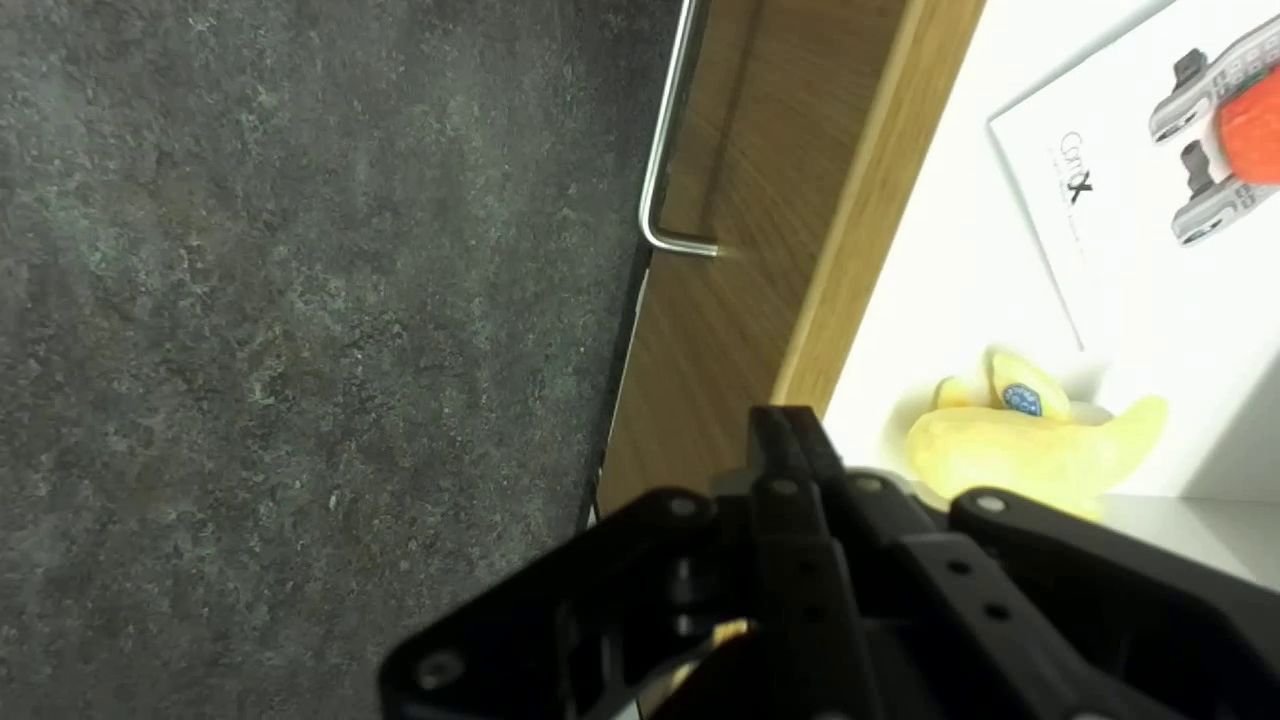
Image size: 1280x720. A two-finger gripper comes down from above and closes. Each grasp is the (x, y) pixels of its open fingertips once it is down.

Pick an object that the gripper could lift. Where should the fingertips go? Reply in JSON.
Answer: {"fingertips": [[1017, 481], [1076, 381]]}

